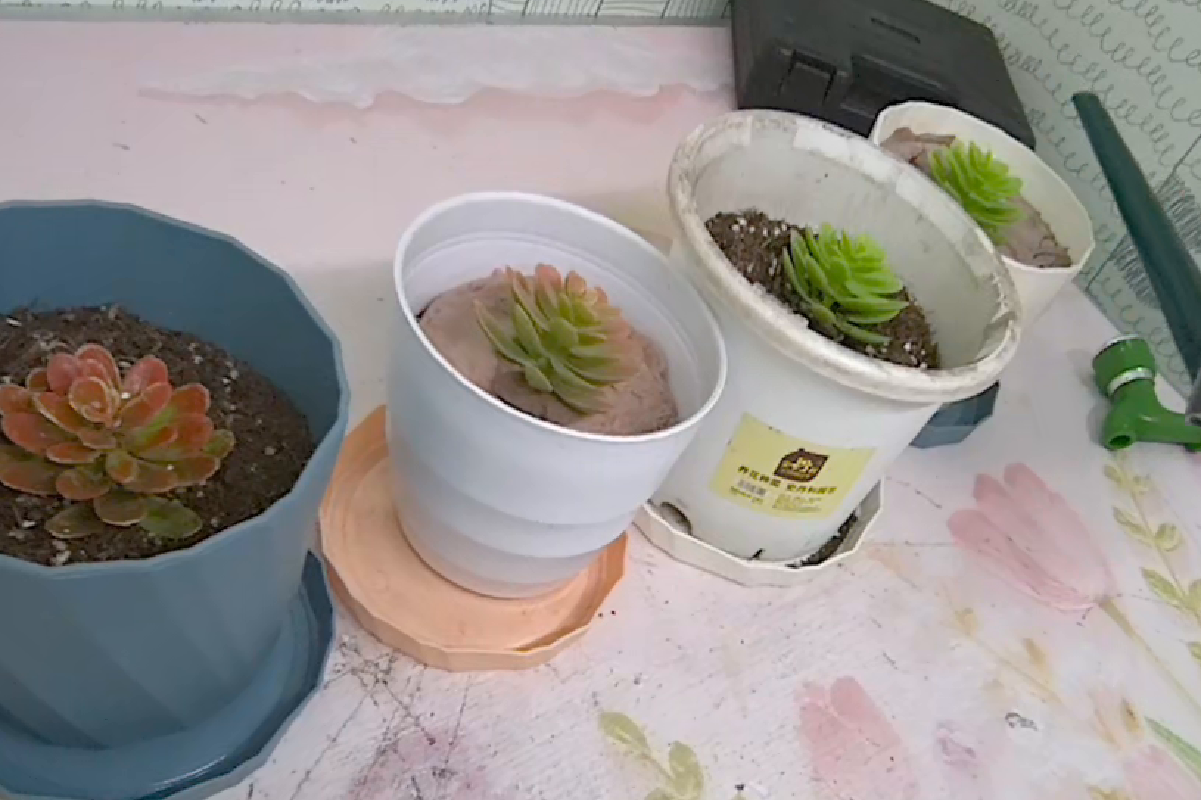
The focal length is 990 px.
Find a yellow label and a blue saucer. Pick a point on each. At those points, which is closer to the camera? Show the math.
Yellow label: pixel (784, 478), depth ≈ 44.4 cm
Blue saucer: pixel (146, 778), depth ≈ 33.7 cm
Comparison: 33.7 < 44.4
Answer: blue saucer
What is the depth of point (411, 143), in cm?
59.9
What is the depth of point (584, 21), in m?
0.799
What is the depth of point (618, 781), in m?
0.406
